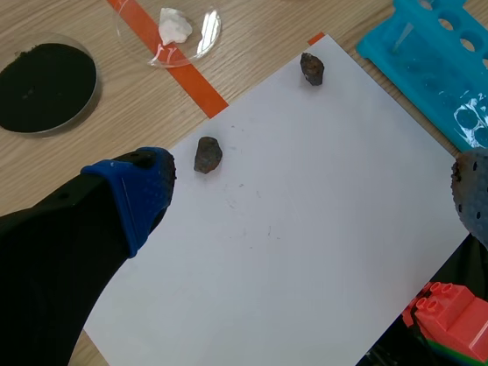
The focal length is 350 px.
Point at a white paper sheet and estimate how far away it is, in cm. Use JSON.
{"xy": [283, 258], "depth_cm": 25.7}
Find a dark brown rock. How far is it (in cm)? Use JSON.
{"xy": [208, 153], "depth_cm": 25.4}
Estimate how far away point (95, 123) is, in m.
0.271
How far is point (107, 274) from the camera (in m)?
0.084
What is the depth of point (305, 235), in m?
0.264
